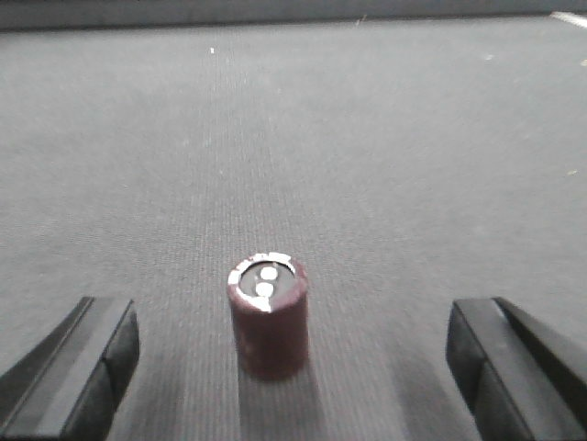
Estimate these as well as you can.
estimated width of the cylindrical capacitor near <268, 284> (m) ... 0.022
